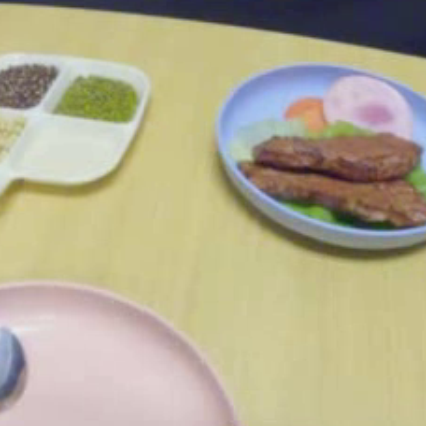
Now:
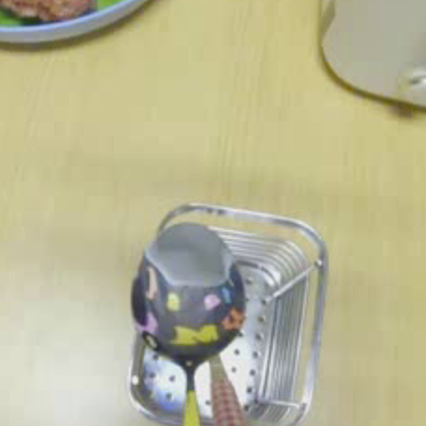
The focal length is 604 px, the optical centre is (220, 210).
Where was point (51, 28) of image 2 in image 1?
[399, 235]
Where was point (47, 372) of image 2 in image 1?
out of view
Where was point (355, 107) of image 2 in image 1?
out of view
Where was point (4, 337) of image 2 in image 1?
out of view
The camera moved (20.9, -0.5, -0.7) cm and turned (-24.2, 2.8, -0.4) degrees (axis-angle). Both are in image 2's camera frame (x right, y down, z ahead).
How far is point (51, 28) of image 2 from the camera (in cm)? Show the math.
Same point in image 1: (399, 235)
Lens distortion: too large to triangulate
Estimated depth ≈ 36.0 cm
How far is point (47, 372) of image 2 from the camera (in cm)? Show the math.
Same point in image 1: out of view, so can't triangulate
Estimated depth ≈ 31.2 cm
